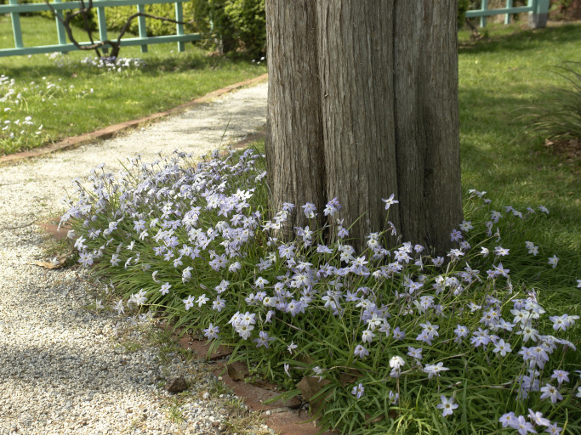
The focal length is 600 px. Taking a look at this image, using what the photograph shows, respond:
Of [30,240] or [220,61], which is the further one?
[220,61]

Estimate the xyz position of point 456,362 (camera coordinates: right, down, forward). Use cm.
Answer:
(65, 57, 237)

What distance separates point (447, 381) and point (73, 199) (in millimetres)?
3346

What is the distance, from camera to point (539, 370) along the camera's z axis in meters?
2.25

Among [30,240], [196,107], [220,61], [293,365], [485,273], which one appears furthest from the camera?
[220,61]

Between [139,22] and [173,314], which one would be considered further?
[139,22]

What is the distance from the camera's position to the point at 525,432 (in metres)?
1.78

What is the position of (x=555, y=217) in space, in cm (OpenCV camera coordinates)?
(178, 0, 408)

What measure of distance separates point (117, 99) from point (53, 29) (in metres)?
12.1

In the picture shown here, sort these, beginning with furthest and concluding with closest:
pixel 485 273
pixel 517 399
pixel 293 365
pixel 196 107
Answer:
pixel 196 107
pixel 485 273
pixel 293 365
pixel 517 399

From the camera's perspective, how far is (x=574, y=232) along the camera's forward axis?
378 centimetres

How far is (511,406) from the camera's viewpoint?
6.88 feet

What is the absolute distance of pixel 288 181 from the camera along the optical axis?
118 inches

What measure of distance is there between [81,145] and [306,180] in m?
4.00

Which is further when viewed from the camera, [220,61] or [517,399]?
[220,61]

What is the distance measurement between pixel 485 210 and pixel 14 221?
10.9 ft

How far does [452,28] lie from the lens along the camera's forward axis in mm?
2913

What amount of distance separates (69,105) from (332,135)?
5449 mm

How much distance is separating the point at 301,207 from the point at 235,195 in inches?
14.4

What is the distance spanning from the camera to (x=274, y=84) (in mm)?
2925

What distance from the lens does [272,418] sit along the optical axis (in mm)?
2298

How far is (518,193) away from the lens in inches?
176

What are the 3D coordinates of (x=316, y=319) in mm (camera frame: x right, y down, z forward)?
(113, 453, 2681)
